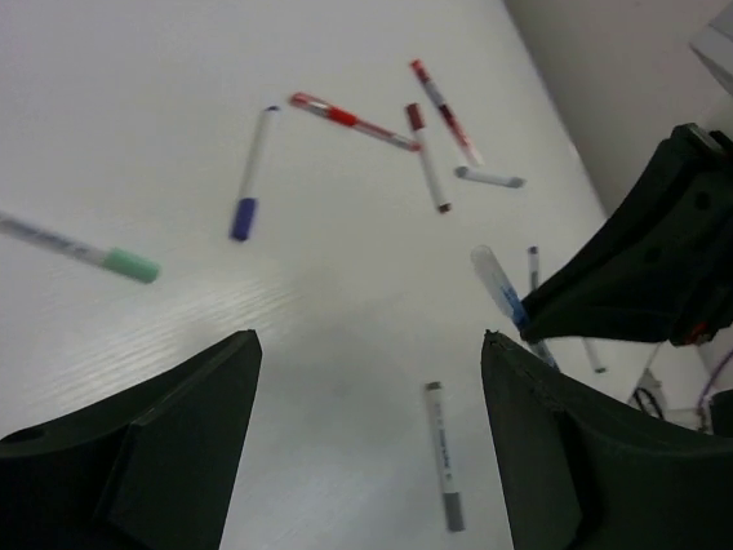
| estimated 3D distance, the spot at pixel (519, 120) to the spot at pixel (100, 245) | 58 centimeters |
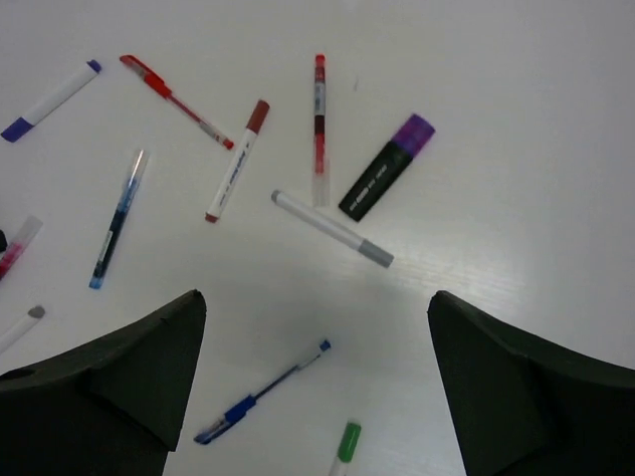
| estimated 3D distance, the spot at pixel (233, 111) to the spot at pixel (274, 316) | 20 centimeters |
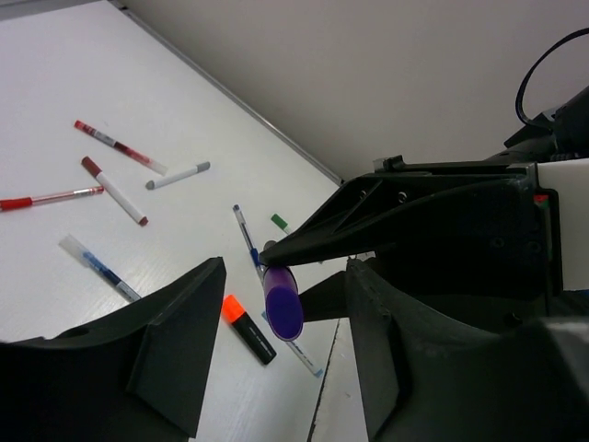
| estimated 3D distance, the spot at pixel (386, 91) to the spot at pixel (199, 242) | 51 centimeters |
